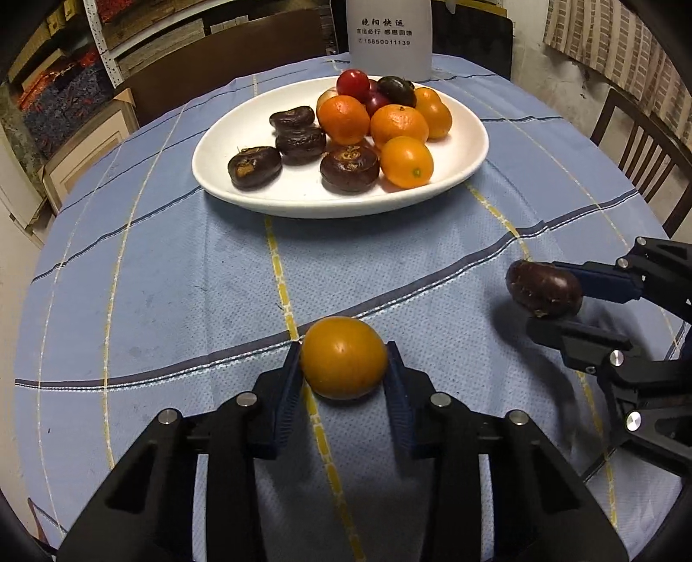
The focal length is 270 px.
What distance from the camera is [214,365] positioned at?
0.436 ft

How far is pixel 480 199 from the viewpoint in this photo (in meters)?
0.176

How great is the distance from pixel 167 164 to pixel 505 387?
39.7cm

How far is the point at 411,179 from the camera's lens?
151 millimetres

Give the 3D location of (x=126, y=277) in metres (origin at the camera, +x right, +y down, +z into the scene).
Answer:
(-0.186, -0.006, 0.173)

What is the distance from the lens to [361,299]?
0.475 feet

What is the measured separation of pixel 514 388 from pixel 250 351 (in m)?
0.143

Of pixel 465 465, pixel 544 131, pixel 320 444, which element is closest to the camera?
pixel 465 465

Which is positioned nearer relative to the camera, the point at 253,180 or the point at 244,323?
the point at 244,323

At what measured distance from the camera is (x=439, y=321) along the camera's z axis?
13.4 centimetres

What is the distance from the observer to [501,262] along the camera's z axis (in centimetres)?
14.7

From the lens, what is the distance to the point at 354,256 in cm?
15.9

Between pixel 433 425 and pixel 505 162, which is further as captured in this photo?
pixel 505 162

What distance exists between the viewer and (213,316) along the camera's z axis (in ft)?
0.484

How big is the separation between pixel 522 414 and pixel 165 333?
19.2 centimetres

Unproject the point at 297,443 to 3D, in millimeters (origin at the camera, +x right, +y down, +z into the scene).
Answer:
(-21, 76, 109)

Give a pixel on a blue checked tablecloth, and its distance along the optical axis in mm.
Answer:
(173, 268), 170 mm

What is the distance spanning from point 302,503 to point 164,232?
224 millimetres

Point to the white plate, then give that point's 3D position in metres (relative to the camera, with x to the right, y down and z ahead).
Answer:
(469,143), at (0.106, -0.117, 0.181)
